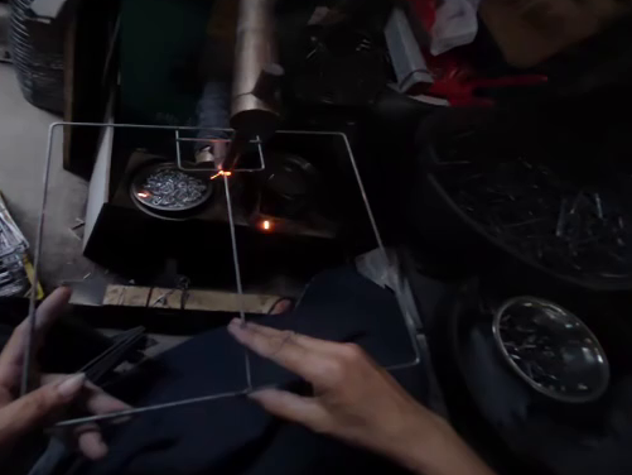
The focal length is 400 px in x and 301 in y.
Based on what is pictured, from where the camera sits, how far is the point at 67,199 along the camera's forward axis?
0.96 metres

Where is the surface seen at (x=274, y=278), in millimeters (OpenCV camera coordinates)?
(-124, 142, 1139)

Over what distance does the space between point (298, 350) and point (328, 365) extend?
0.085 ft

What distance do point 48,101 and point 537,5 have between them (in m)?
1.28

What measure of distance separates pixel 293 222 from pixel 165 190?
0.30 m

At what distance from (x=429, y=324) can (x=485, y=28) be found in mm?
846

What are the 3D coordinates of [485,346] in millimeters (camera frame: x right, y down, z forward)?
(277, 232, 804)

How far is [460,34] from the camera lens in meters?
0.64

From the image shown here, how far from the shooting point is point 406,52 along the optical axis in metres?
0.42

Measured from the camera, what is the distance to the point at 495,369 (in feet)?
2.59

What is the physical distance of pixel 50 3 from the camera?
269mm

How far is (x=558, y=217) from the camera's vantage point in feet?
2.58

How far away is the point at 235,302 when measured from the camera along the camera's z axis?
93.6cm

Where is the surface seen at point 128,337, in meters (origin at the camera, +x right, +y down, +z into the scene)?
(-0.258, 0.176, 0.553)

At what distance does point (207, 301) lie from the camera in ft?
3.01

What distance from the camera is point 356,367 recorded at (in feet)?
1.08
